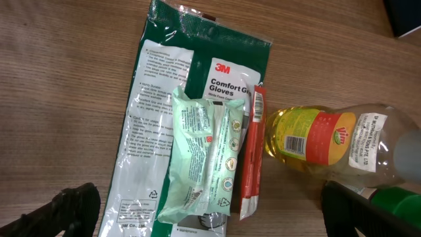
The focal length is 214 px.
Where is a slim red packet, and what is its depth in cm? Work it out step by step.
Position in the image: (251, 158)
Edge pixels: (248, 215), (257, 86)
Size in pixels = sqrt((257 - 248)^2 + (215 - 86)^2) = 129 px
Physical size ≈ 14.3 cm
Depth = focal length * physical size / size in pixels = 214 * 14.3 / 129 = 23.7 cm
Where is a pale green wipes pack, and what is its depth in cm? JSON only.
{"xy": [204, 158], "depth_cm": 19.1}
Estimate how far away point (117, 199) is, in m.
0.199
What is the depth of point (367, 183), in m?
0.152
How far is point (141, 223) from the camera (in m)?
0.208
